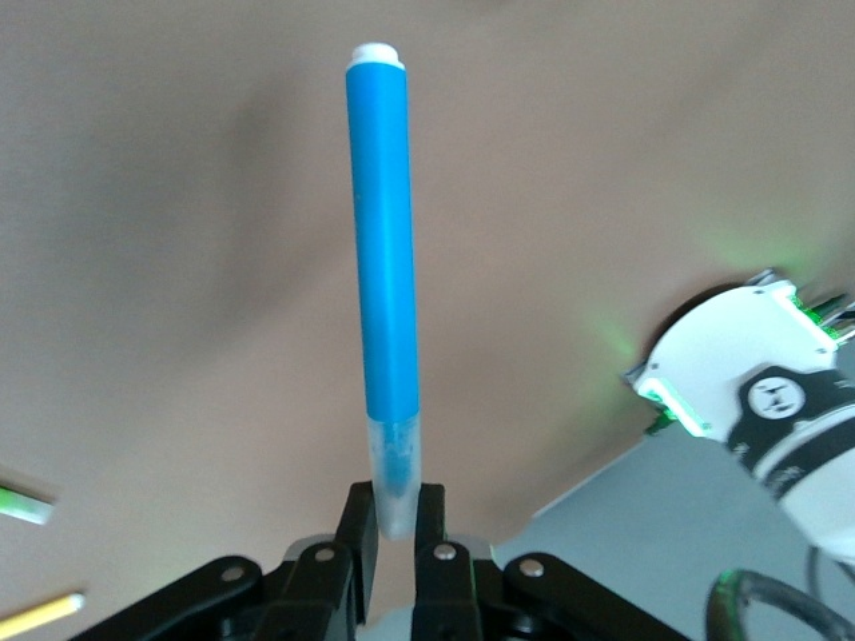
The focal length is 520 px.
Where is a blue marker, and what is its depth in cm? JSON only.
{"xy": [384, 255], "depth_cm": 12.8}
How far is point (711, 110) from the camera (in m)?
0.362
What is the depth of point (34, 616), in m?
0.499
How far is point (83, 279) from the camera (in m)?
0.297
